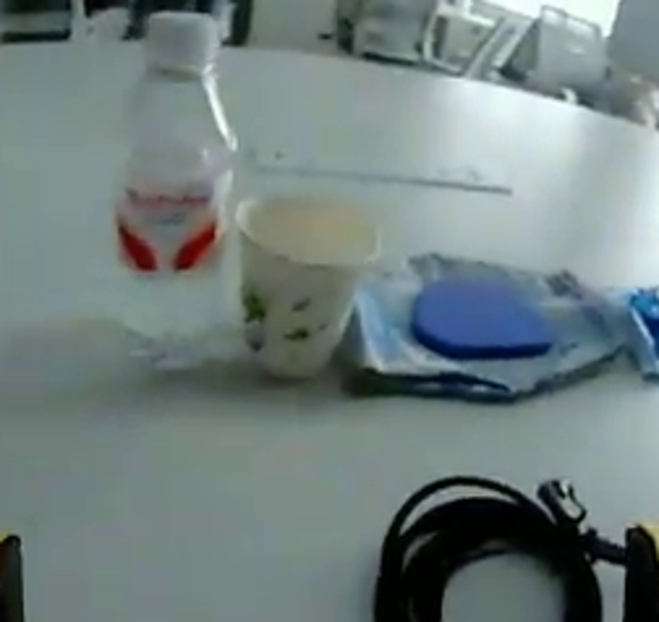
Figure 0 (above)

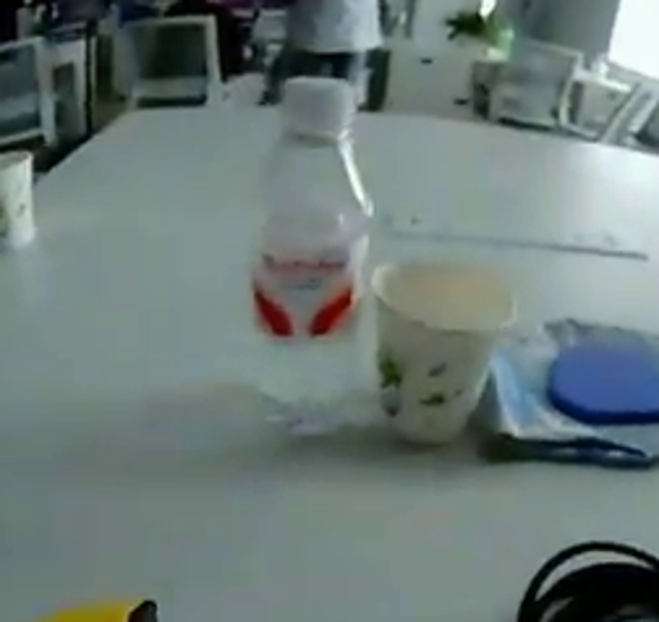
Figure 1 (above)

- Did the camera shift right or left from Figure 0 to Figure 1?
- left
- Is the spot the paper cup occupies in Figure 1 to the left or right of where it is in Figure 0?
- right
